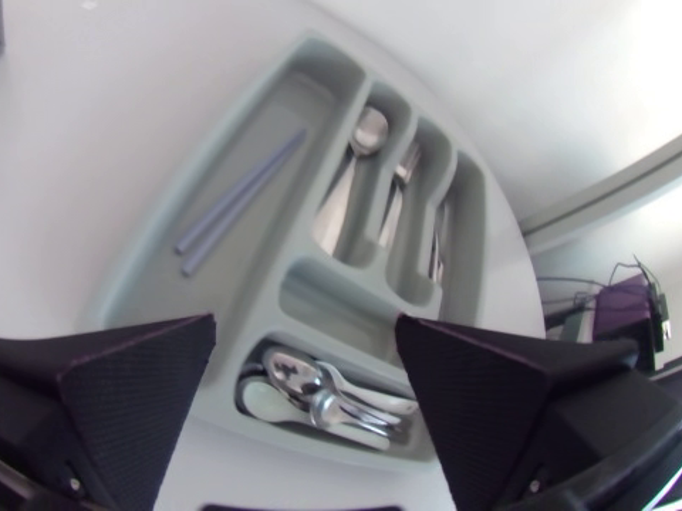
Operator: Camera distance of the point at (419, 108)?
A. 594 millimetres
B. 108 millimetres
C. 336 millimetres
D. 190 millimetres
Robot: C
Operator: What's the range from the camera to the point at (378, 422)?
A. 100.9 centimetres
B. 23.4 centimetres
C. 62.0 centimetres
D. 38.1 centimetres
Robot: B
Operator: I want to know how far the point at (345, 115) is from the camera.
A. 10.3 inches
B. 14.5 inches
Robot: A
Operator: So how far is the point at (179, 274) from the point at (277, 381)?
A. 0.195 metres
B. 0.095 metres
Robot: B
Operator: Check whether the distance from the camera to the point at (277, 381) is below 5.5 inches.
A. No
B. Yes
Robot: A
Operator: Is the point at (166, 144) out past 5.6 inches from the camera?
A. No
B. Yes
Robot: B
